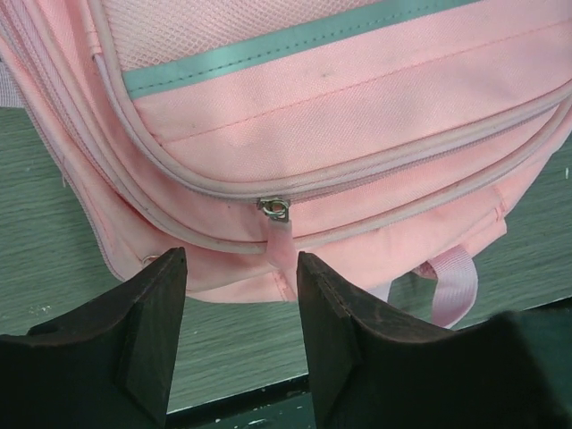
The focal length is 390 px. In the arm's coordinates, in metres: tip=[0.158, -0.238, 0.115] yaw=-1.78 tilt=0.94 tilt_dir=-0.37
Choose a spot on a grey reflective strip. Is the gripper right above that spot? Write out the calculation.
Grey reflective strip: at (189, 71)
Where the gripper would land: (225, 258)
Gap right in the image ≈ -0.020 m
Gap up in the image ≈ 0.071 m
Image right, in the arm's axes = (cos(yaw), sin(yaw)) = (cos(-1.78), sin(-1.78)) = (-0.208, -0.978)
Image up, in the arm's axes = (-sin(yaw), cos(yaw)) = (0.978, -0.208)
Move = gap right · image right + gap up · image up = -0.020 · (-0.208, -0.978) + 0.071 · (0.978, -0.208) = (0.074, 0.005) m
New position = tip + move = (0.158, -0.238) + (0.074, 0.005) = (0.232, -0.233) m
Distance to move = √(0.074² + 0.005²) = 0.074 m
Lined up (within 0.02 m)? 0.074 ≥ 0.02, so no
